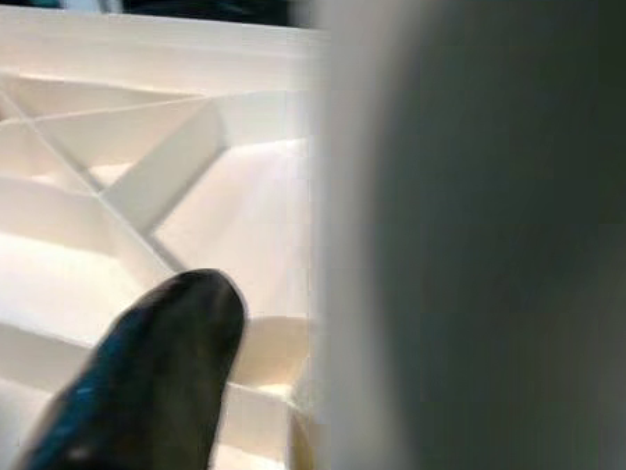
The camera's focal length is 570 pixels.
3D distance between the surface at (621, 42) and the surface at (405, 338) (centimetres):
5
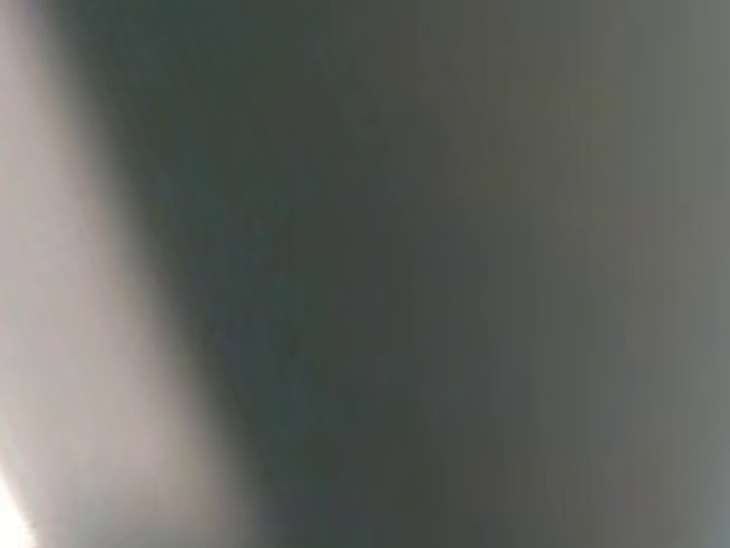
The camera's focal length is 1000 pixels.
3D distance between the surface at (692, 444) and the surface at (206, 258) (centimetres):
3
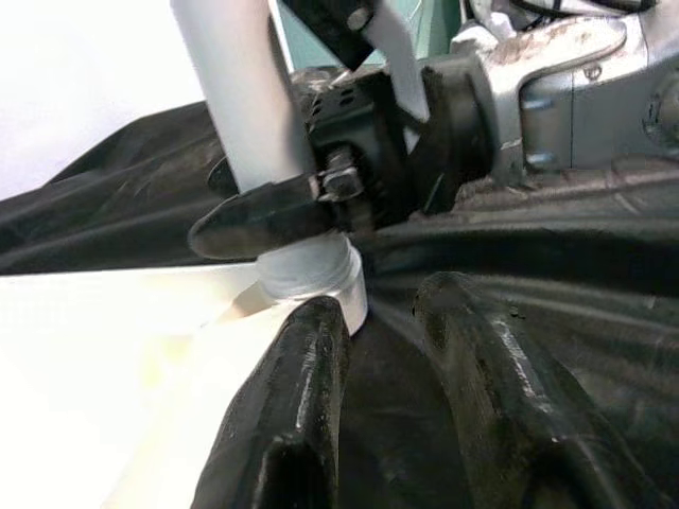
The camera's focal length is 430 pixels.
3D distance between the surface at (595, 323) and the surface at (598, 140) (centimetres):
9
